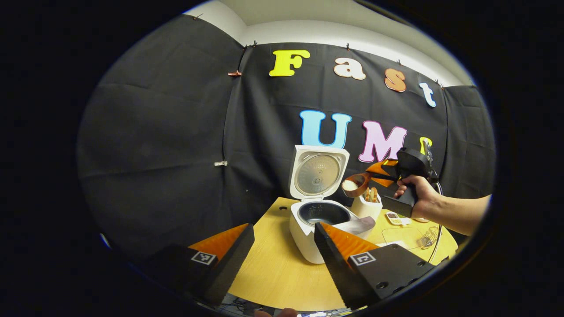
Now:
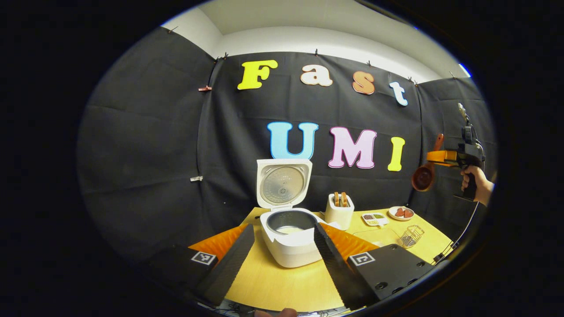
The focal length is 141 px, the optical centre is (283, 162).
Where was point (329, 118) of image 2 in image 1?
[362, 111]
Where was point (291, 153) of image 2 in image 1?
[322, 143]
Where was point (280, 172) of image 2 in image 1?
[317, 160]
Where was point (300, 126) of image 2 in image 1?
[333, 116]
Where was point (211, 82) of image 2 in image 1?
[240, 67]
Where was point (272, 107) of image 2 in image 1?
[305, 95]
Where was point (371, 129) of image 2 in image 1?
[402, 126]
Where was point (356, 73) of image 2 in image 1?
[388, 70]
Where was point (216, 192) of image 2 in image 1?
[240, 179]
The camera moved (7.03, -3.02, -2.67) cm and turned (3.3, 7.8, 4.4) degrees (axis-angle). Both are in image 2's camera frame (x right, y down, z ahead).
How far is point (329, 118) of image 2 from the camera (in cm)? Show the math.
Same point in image 1: (362, 111)
Lens distortion: too large to triangulate
Depth by eye ≈ 88.0 cm
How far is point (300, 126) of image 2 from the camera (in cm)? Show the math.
Same point in image 1: (333, 116)
Lens distortion: too large to triangulate
Depth by eye ≈ 88.8 cm
